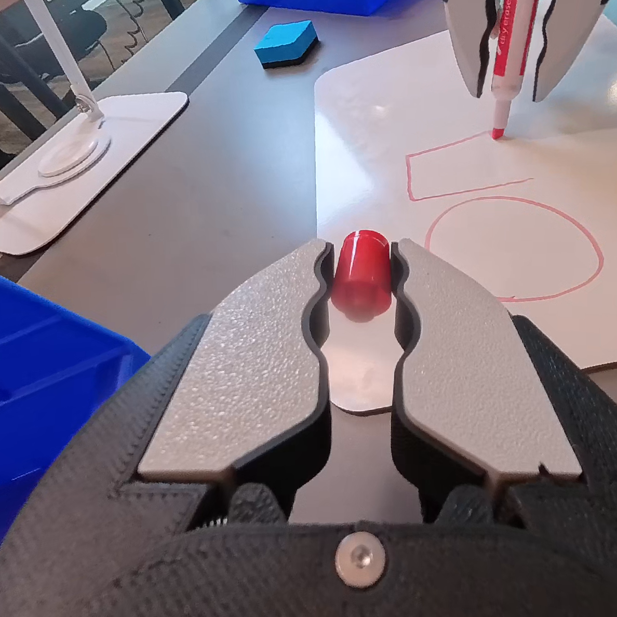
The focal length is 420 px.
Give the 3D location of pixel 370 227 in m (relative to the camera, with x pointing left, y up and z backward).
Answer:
(-0.037, 0.049, -0.243)

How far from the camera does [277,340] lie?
0.295ft

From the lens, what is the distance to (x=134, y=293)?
0.291 m

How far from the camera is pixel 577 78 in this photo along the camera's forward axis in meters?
0.244

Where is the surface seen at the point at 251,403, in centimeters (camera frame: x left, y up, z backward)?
(1.0, -1.6, -7.8)

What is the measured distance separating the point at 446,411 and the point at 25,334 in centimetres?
16.2

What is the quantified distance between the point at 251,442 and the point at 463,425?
0.035 metres

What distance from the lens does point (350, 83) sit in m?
0.344

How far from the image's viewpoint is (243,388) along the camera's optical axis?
8.0cm

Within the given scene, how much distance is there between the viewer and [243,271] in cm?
26.3

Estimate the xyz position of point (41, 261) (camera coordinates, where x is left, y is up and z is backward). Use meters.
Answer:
(0.206, 0.039, -0.356)

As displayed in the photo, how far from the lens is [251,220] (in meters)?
0.288

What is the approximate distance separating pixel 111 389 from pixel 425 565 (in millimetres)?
154

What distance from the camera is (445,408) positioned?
0.073 metres

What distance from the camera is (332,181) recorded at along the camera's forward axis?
0.919 ft

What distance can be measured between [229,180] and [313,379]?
27.8cm
